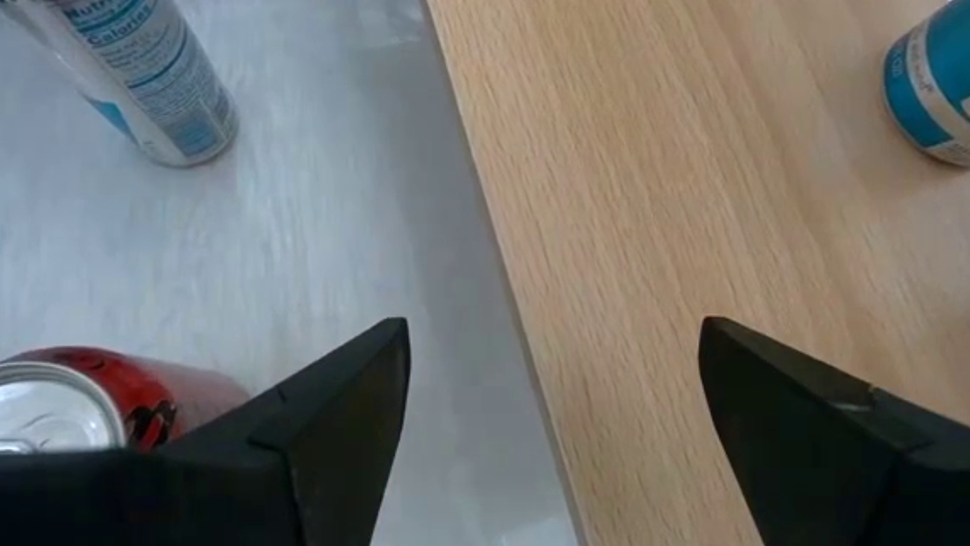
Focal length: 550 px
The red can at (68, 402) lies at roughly 14.6 cm from the camera.
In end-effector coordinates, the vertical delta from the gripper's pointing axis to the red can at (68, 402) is 3.2 cm down.
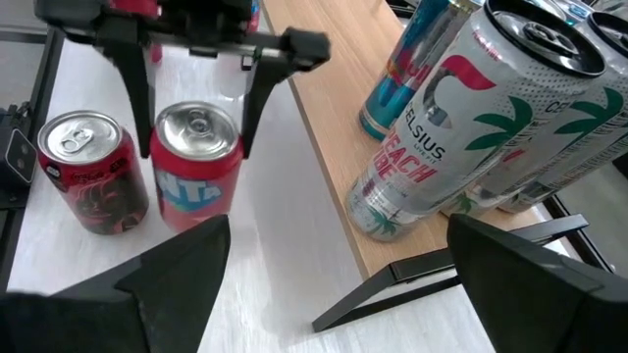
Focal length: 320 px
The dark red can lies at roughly 24.1 cm from the camera.
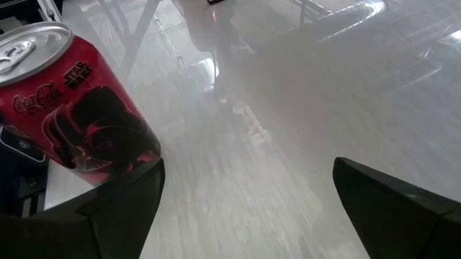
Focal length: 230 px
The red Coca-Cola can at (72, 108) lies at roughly 12.1 cm from the camera.
